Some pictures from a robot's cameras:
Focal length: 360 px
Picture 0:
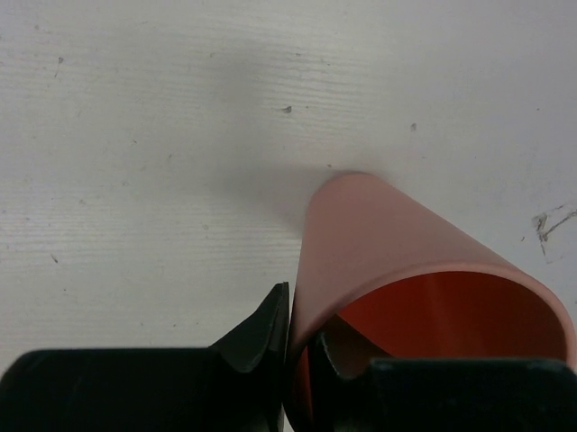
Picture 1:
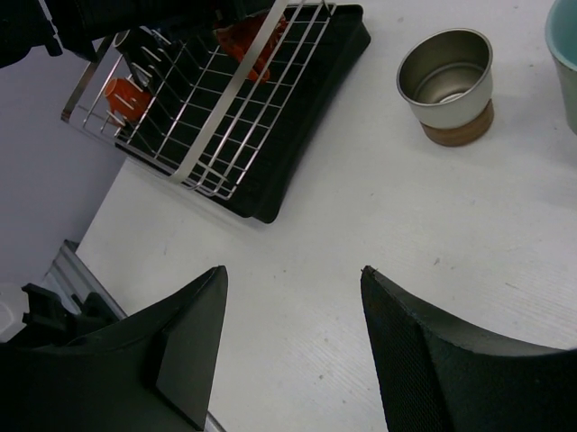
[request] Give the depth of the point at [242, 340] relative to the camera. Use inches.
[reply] 16.4
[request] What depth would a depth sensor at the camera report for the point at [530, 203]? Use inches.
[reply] 11.8
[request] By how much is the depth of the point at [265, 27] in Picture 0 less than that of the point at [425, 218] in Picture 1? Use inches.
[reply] 6.8
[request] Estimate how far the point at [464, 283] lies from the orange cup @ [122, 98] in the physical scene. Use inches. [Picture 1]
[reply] 22.5
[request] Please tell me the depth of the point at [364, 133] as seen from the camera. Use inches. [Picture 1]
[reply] 16.4
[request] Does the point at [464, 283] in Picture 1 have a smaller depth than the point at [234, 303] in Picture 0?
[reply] no
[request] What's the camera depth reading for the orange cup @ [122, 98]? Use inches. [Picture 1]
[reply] 22.8
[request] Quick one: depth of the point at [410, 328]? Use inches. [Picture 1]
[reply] 3.3
